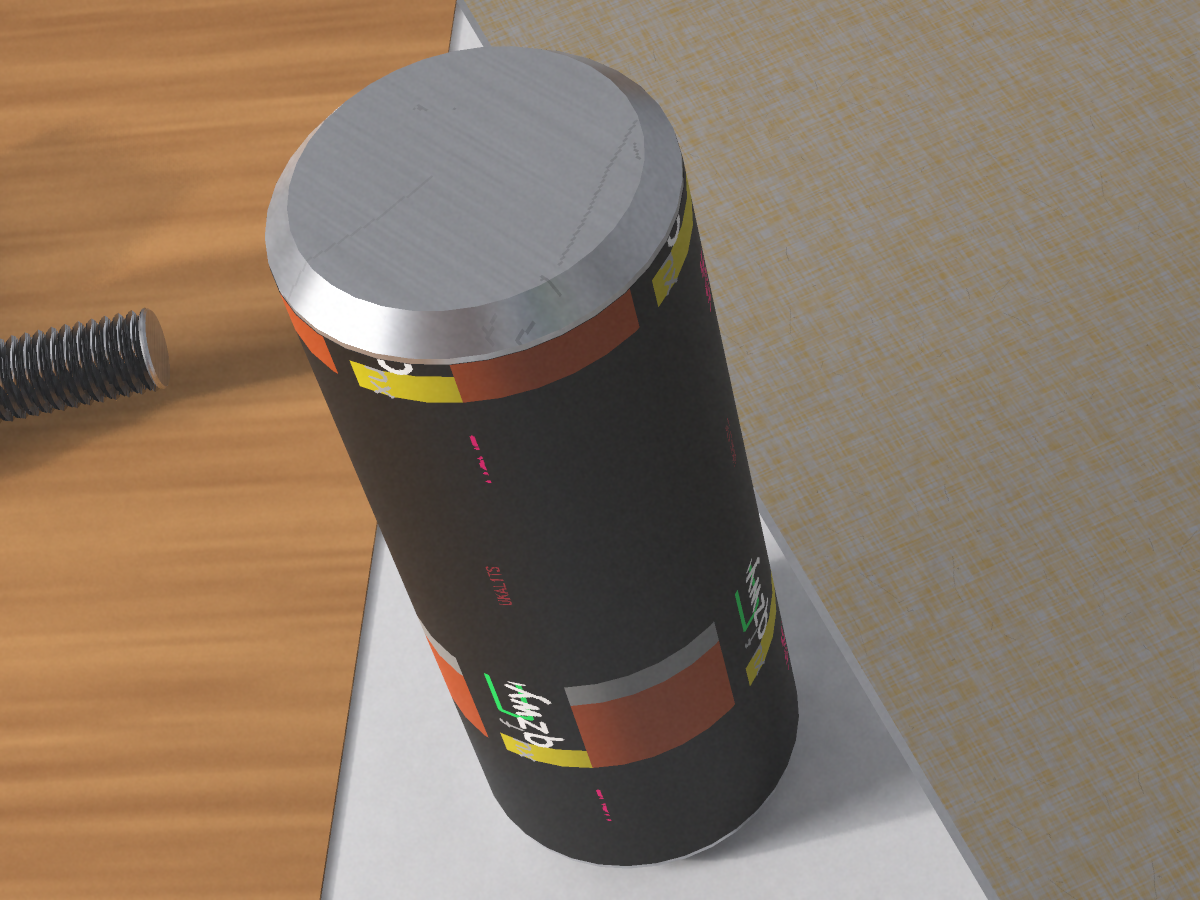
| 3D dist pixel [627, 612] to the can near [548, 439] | 4 cm |
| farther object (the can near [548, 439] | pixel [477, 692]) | Pixel [477, 692] |
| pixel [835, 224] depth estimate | 175 cm |
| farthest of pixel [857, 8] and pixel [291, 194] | Pixel [857, 8] |
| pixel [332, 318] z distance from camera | 28 cm |
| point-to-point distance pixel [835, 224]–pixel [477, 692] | 144 cm |
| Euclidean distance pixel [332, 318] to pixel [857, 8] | 166 cm |
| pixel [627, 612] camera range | 32 cm |
